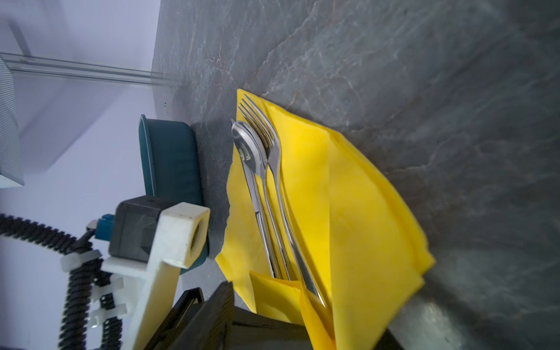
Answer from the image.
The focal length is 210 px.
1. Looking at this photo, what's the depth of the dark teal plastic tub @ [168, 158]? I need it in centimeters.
30.2 centimeters
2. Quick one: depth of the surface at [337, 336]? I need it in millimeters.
78 millimeters
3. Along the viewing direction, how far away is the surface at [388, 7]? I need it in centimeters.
8.7 centimeters
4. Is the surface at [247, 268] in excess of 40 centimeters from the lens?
No
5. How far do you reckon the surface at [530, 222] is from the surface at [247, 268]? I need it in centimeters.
20.4 centimeters
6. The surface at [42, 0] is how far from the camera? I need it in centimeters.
43.5 centimeters
